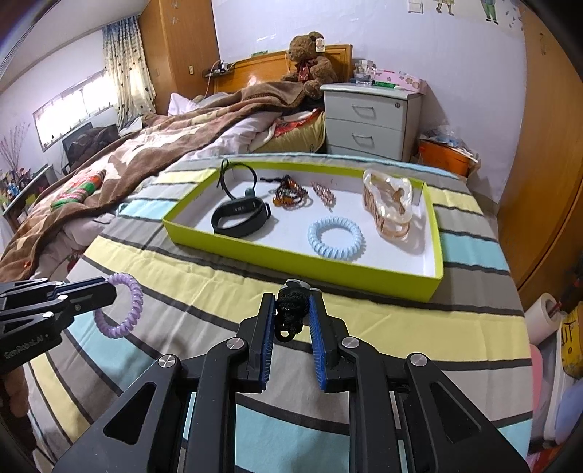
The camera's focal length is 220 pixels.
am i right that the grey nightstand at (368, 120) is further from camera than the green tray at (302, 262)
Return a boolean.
True
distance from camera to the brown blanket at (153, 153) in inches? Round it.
The estimated depth of the brown blanket at (153, 153) from the camera is 26 inches.
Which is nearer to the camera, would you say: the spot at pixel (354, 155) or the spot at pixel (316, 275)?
Comparing the spot at pixel (354, 155) with the spot at pixel (316, 275), the nearer to the camera is the spot at pixel (316, 275).
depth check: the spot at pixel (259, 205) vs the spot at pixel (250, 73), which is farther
Seen from the camera, of the spot at pixel (259, 205) and the spot at pixel (250, 73) the further one is the spot at pixel (250, 73).
